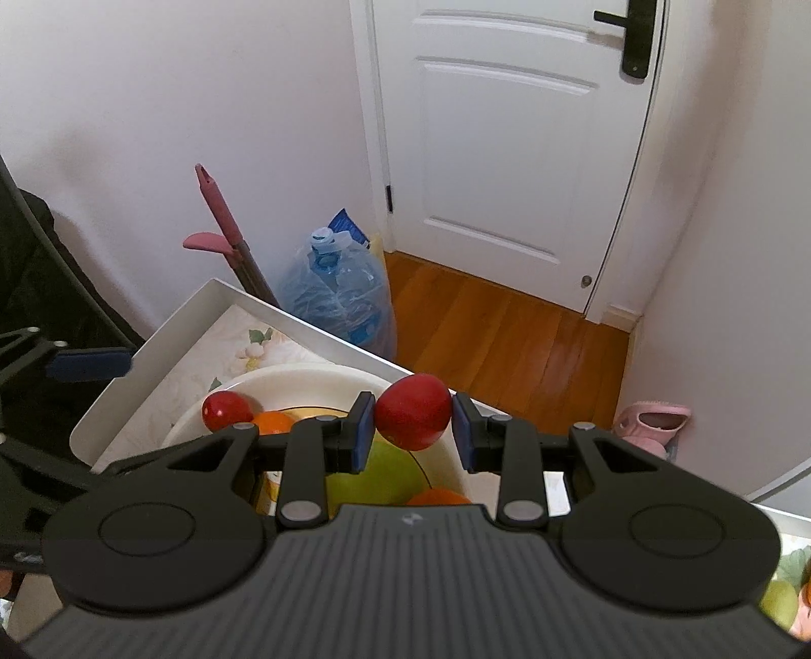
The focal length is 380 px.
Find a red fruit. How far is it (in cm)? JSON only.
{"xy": [412, 412], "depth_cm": 12.2}
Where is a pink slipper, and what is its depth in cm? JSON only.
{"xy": [654, 419], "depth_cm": 50.0}
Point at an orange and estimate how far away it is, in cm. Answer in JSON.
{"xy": [271, 422], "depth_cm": 20.2}
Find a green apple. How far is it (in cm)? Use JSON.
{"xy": [393, 477], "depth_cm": 16.7}
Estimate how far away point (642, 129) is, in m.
0.71
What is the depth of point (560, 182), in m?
0.94
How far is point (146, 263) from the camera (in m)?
0.63
